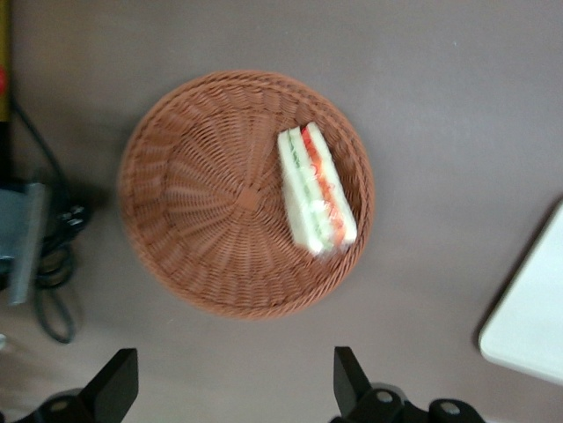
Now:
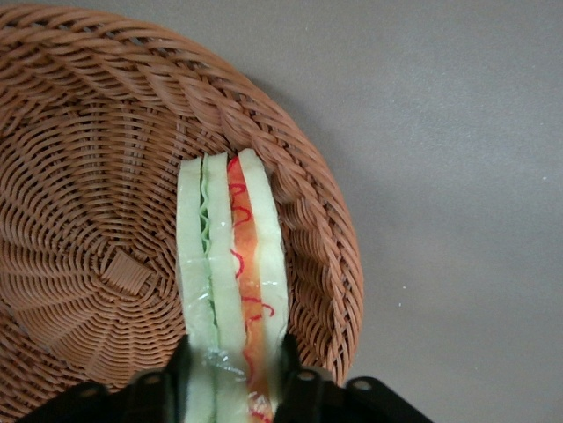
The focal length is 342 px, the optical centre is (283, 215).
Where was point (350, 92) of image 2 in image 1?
[353, 91]
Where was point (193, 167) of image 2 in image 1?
[284, 135]
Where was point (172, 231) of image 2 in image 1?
[273, 170]
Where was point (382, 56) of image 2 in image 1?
[366, 73]
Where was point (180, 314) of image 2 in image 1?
[277, 220]
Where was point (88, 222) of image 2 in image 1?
[229, 172]
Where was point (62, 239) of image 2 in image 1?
[214, 184]
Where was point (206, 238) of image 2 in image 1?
[298, 162]
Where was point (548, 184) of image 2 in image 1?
[457, 125]
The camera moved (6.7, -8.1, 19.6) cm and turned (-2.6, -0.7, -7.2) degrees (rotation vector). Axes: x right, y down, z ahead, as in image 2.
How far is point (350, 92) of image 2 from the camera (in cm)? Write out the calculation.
Same point in image 1: (353, 91)
Lens distortion: small
With the camera's turn undone = (353, 91) rotated by (2.6, 0.7, 7.2) degrees = (375, 83)
Parallax in x = 375 - 350 = 25 px
Pixels from centre = 375 - 283 = 92 px
Depth = (focal length * move right - pixels from centre * move ahead) / parallax = (342 * 6.7 - 92 * 19.6) / 25 = (2291.4 - 1803.2) / 25 = 488.2 / 25 = 19.5 cm
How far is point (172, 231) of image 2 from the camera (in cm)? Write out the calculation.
Same point in image 1: (273, 170)
Lens distortion: small
With the camera's turn undone = (273, 170) rotated by (2.6, 0.7, 7.2) degrees = (284, 154)
Parallax in x = 284 - 172 = 112 px
Pixels from centre = 284 - 283 = 1 px
Depth = (focal length * move right - pixels from centre * move ahead) / parallax = (342 * 6.7 - 1 * 19.6) / 112 = (2291.4 - 19.6) / 112 = 2271.8 / 112 = 20.3 cm
